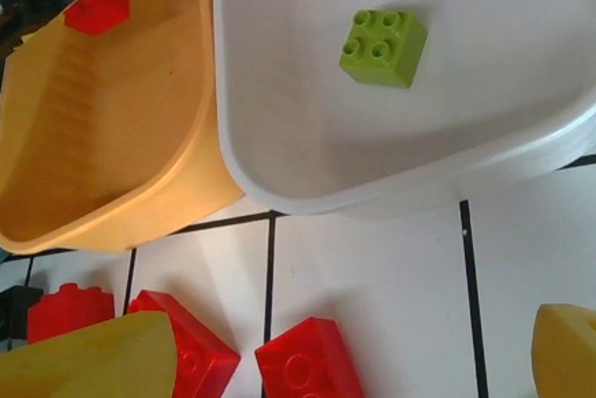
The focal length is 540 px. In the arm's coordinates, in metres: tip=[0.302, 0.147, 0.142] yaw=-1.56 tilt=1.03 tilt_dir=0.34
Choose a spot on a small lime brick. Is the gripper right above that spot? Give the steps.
Small lime brick: at (386, 40)
Where the gripper would land: (525, 377)
Gap right in the picture ≈ -0.032 m
Gap up in the picture ≈ 0.145 m
Picture right, in the arm's axes = (cos(yaw), sin(yaw)) = (cos(-1.56), sin(-1.56)) = (0.011, -1.000)
Picture up, in the arm's axes = (-sin(yaw), cos(yaw)) = (1.000, 0.011)
Move = gap right * picture right + gap up * picture up = -0.032 * (0.011, -1.000) + 0.145 * (1.000, 0.011) = (0.145, 0.034) m
Target = tip + move = (0.302, 0.147) + (0.145, 0.034) = (0.447, 0.181) m
Length of the move = sqrt(0.145^2 + 0.034^2) = 0.149 m
Lined up (within 0.02 m)? 0.149 >= 0.02, so no
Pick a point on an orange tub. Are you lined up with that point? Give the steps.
Orange tub: at (107, 163)
Where the gripper would land: (525, 377)
Gap right in the picture ≈ -0.242 m
Gap up in the picture ≈ 0.140 m
Picture right, in the arm's axes = (cos(yaw), sin(yaw)) = (cos(-1.56), sin(-1.56)) = (0.011, -1.000)
Picture up, in the arm's axes = (-sin(yaw), cos(yaw)) = (1.000, 0.011)
Move = gap right * picture right + gap up * picture up = -0.242 * (0.011, -1.000) + 0.140 * (1.000, 0.011) = (0.137, 0.244) m
Target = tip + move = (0.302, 0.147) + (0.137, 0.244) = (0.439, 0.391) m
Length of the move = sqrt(0.137^2 + 0.244^2) = 0.280 m
Lined up (within 0.02 m)? 0.280 >= 0.02, so no
